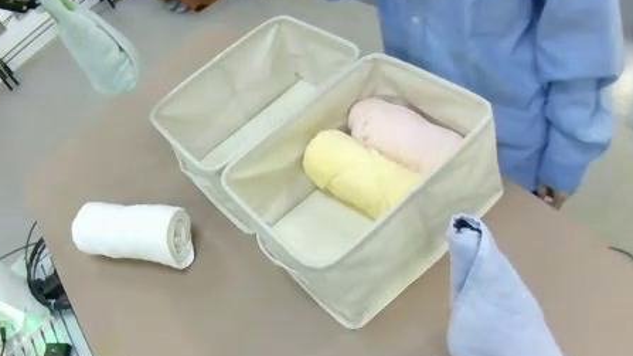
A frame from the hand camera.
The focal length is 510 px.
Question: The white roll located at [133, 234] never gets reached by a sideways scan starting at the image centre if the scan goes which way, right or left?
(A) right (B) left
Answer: A

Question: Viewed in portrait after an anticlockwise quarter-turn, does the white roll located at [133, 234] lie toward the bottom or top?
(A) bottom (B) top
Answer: A

